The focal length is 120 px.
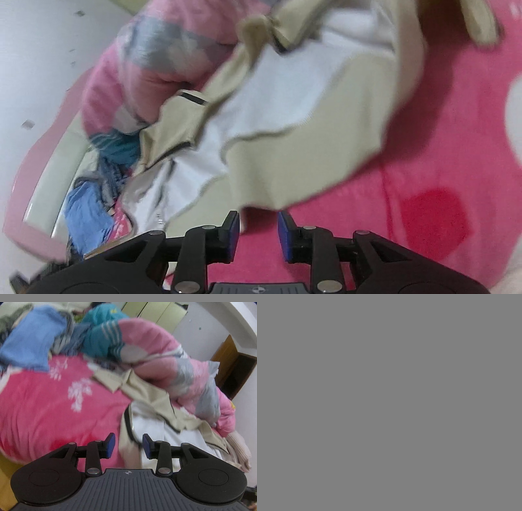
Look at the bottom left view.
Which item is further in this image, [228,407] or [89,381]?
[228,407]

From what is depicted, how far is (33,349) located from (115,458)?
0.416m

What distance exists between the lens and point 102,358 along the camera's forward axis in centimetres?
55.7

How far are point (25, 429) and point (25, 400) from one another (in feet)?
0.248

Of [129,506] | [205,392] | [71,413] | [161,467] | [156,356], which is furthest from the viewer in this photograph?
[205,392]

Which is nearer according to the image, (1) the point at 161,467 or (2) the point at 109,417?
(1) the point at 161,467

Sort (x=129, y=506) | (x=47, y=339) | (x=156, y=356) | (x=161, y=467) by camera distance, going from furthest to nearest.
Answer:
(x=156, y=356)
(x=47, y=339)
(x=161, y=467)
(x=129, y=506)

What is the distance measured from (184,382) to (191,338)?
7.246 ft

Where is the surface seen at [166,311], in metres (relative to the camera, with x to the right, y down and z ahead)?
(0.653, -1.687, 1.518)

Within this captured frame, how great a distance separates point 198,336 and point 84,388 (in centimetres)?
267.5

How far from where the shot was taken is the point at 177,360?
508mm

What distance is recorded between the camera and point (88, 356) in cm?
53.0

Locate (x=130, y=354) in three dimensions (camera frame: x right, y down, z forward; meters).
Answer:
(0.007, -0.242, 0.502)

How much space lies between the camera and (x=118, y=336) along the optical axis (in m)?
0.442

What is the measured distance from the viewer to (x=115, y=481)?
0.176 ft

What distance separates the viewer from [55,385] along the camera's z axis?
0.290 m

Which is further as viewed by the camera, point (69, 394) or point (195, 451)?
point (69, 394)

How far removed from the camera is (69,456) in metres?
0.072

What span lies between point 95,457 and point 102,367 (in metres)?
0.534

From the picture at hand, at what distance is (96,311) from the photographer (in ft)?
1.621

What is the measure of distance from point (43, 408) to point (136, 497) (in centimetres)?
26.3

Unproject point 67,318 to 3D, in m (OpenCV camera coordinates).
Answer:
(-0.248, -0.366, 0.342)

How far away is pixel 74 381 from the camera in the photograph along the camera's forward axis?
349mm
